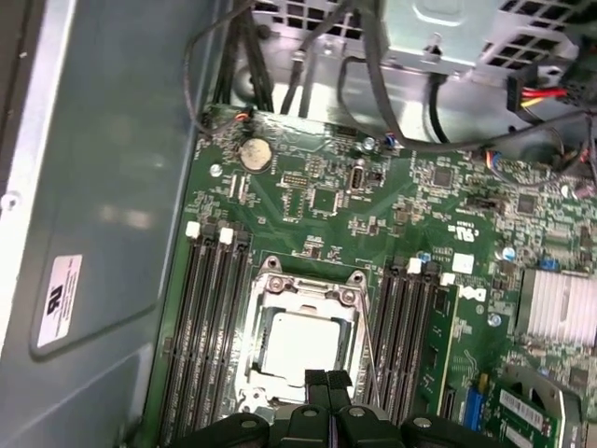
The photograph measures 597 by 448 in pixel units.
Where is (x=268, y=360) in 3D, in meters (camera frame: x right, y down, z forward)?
(-0.019, 0.081, 0.227)

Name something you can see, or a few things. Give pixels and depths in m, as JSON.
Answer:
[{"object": "cpu cover", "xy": [313, 289], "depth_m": 0.231}]

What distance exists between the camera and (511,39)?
0.22 m

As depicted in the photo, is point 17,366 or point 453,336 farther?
point 453,336

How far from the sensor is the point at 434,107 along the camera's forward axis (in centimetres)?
24.6

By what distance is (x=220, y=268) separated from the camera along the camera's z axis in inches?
9.14

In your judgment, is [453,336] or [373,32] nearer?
[373,32]

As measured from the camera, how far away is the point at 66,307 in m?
0.13

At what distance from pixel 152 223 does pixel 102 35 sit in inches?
3.90

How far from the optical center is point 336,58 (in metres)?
0.26

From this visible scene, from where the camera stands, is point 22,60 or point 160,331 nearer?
point 22,60

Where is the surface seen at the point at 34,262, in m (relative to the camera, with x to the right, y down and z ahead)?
(-0.080, 0.010, 0.111)

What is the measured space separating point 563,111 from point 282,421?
0.28 metres

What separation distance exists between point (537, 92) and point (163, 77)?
20.1 cm

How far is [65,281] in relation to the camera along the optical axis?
0.13 m

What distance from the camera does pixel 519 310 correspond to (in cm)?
23.9

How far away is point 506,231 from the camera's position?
0.24 meters

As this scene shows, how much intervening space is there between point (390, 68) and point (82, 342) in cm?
24.6
